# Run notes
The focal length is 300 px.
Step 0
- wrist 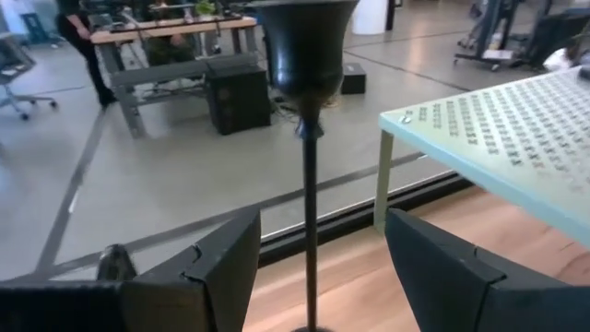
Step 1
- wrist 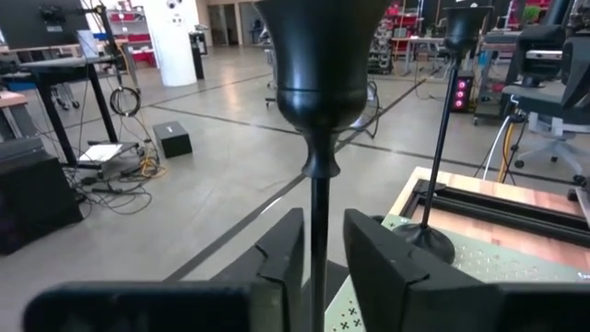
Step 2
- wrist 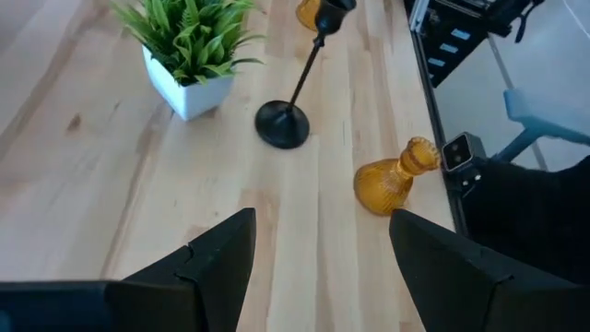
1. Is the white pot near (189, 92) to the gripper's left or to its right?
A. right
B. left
B
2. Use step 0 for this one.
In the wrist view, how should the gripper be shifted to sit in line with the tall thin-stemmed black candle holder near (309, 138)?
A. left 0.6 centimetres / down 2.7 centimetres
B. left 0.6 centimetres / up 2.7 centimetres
B
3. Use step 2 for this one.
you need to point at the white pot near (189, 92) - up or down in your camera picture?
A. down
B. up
B
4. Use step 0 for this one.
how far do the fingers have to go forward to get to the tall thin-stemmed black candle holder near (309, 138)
1.4 centimetres
